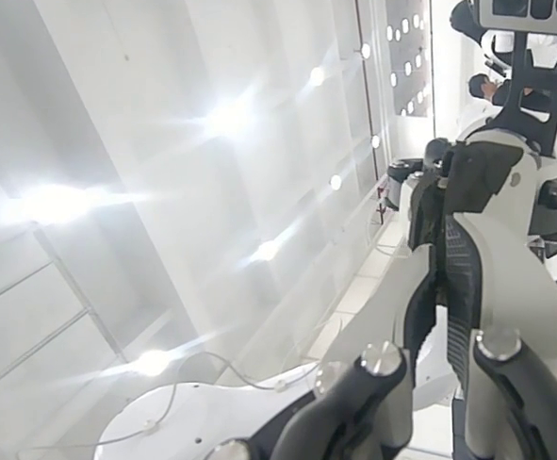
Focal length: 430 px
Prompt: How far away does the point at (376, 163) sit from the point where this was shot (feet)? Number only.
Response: 21.3

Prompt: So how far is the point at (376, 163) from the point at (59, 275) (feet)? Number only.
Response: 13.8

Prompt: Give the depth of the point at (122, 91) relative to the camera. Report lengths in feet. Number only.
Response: 12.6

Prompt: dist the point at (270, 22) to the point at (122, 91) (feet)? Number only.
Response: 5.9

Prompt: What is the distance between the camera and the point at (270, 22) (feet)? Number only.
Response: 15.7

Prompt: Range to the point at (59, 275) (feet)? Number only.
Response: 12.4

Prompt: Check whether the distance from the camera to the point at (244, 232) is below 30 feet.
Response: Yes.

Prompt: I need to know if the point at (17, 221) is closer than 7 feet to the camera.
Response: No.

